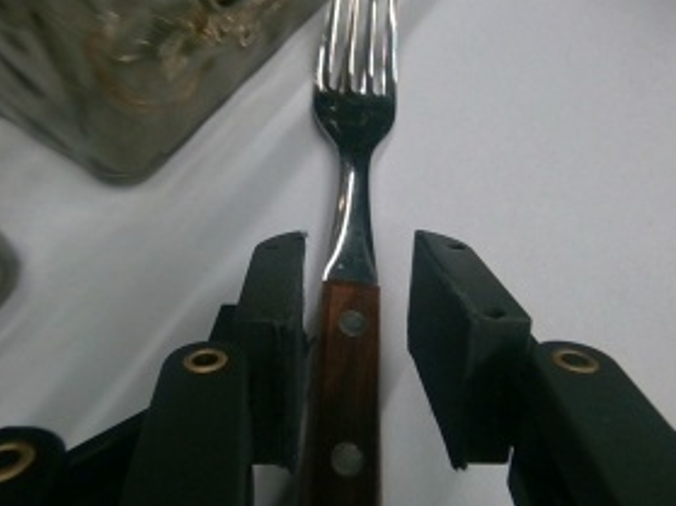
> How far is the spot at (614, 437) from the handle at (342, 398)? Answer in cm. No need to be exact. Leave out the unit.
4
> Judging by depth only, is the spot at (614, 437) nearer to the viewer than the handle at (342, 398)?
Yep.
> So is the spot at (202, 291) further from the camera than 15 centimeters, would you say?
Nope.
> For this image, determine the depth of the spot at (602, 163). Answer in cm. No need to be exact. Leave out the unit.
16
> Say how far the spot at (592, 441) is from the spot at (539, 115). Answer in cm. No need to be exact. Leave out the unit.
13
